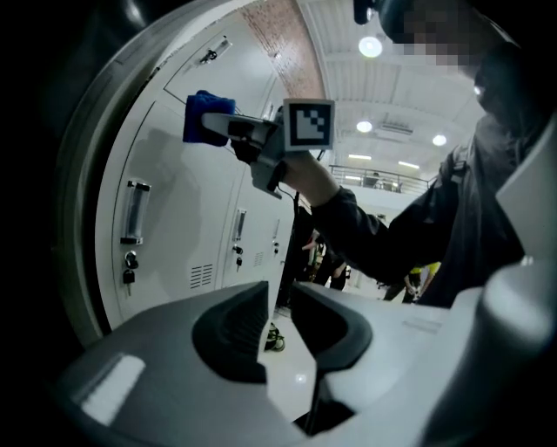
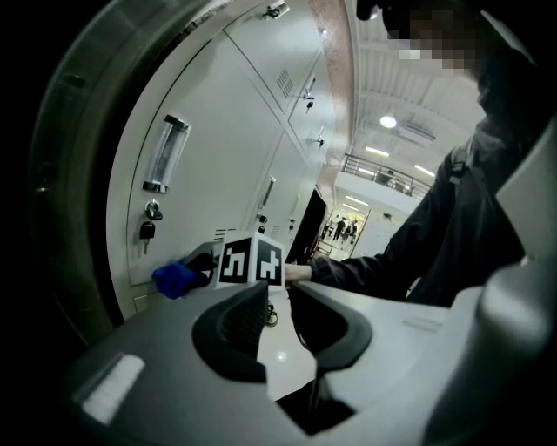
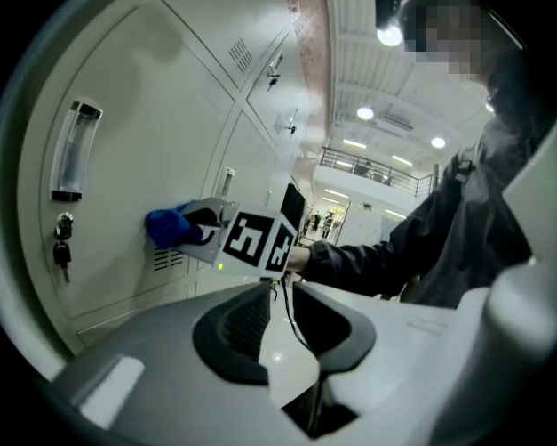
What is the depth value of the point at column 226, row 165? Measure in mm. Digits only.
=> 296
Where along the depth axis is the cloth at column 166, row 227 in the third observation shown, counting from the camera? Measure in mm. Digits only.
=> 166
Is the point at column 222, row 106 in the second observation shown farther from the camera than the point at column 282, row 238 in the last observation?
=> Yes
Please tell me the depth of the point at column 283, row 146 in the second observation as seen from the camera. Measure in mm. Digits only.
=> 378
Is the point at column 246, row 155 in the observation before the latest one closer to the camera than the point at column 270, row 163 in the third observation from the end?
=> No
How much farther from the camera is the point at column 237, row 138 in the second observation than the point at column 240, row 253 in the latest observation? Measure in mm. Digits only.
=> 97
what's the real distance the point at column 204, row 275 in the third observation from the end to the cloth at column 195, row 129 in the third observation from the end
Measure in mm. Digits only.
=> 335
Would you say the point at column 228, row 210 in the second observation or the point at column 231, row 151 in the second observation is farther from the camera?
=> point at column 228, row 210 in the second observation
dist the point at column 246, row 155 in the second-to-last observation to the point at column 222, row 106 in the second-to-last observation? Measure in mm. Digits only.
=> 114
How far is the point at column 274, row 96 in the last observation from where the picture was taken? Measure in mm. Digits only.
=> 342
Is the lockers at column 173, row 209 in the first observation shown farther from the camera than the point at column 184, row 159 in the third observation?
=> Yes
